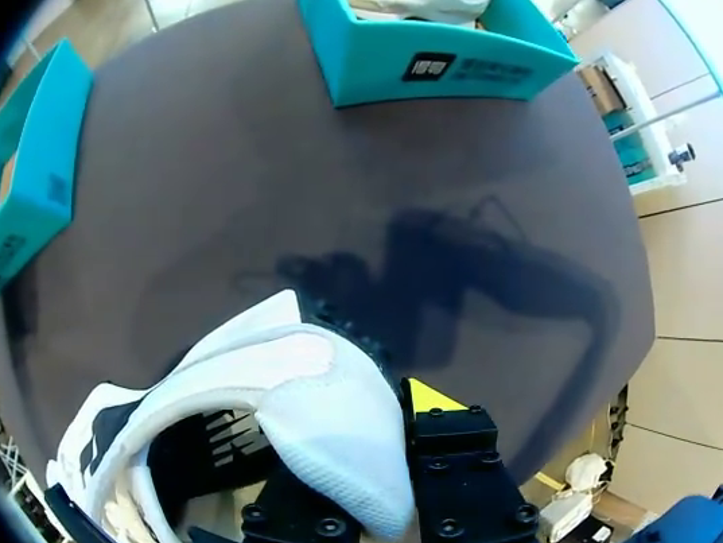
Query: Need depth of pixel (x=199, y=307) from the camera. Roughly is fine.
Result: Approximately 27 centimetres.
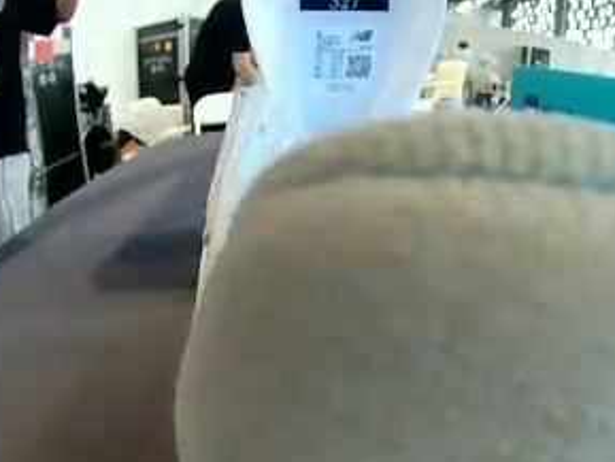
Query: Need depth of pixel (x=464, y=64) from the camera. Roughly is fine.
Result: Approximately 271 centimetres.
